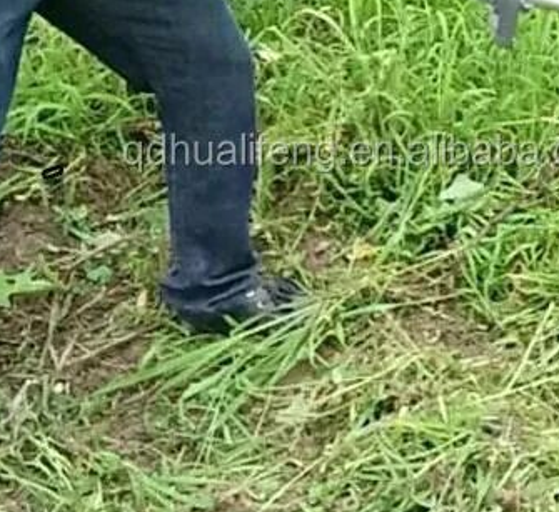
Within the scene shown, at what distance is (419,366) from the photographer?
3035 mm

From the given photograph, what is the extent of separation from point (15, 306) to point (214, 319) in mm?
408

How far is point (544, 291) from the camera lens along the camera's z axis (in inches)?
125

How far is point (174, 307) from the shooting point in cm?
323

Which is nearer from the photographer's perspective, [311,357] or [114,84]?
[311,357]

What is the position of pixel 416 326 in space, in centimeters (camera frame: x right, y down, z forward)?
(25, 13, 317)

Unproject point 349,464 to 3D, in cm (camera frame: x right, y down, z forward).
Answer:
(11, 34, 286)

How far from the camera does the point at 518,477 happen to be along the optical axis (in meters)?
2.78

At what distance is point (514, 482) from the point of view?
109 inches

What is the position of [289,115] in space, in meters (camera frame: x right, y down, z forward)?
(0.02, -0.29, 3.61)

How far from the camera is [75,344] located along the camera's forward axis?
324cm

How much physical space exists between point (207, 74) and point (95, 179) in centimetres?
76

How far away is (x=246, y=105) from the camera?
120 inches

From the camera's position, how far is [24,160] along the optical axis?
3720 millimetres

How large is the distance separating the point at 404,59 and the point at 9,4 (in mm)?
1201

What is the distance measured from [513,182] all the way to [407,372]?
1.80ft

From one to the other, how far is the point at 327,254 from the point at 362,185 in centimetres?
17

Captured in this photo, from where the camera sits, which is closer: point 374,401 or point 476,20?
point 374,401

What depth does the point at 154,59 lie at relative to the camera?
2933 millimetres

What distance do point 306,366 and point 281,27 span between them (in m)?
0.96
